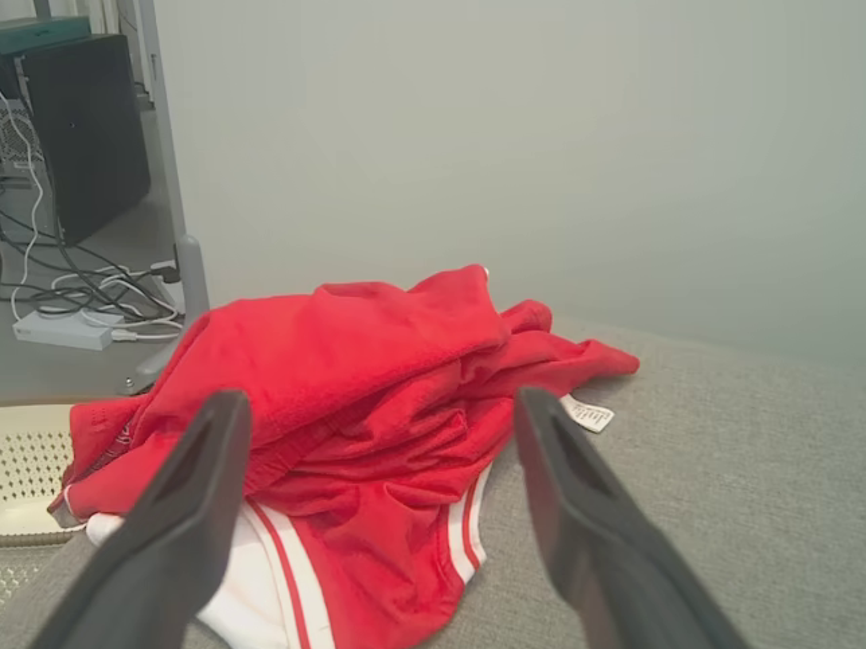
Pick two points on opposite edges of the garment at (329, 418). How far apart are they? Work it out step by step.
Real size ~ 16.8 cm
Endpoints: (198, 320), (476, 528)
Apparent size = sqrt((476 - 198)**2 + (528 - 320)**2) = 347 px
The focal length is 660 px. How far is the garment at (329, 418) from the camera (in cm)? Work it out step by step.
Depth = focal length * real size / apparent size = 660 * 16.8 / 347 = 32.0 cm
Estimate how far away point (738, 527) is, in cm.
30.7
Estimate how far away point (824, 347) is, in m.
0.72
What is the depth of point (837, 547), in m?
0.29
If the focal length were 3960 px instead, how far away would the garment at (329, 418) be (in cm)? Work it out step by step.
Depth = focal length * real size / apparent size = 3960 * 16.8 / 347 = 191.7 cm
